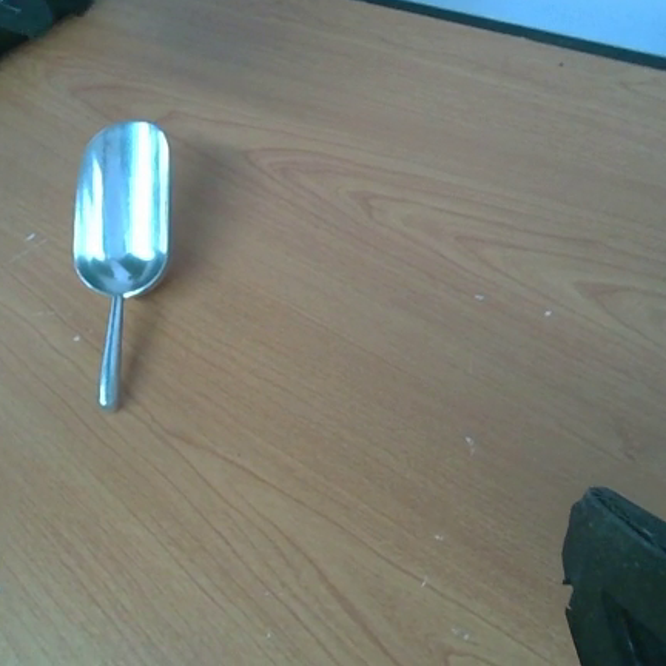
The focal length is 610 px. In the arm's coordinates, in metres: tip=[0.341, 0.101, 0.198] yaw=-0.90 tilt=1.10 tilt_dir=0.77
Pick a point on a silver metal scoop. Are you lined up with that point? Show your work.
Silver metal scoop: pixel (122, 193)
Spot straight below the gripper: (367, 656)
Error right in the image ≈ -0.127 m
Error up in the image ≈ 0.239 m
Image right, in the arm's axes = (cos(yaw), sin(yaw)) = (cos(-0.90), sin(-0.90)) = (0.622, -0.783)
Image up, in the arm's axes = (-sin(yaw), cos(yaw)) = (0.783, 0.622)
Move = error right · image right + error up · image up = -0.127 · (0.622, -0.783) + 0.239 · (0.783, 0.622) = (0.108, 0.248) m
Target = tip + move = (0.341, 0.101) + (0.108, 0.248) = (0.449, 0.349) m
Length of the move = √(0.108² + 0.248²) = 0.270 m
Lined up (within 0.02 m)? 0.270 ≥ 0.02, so no
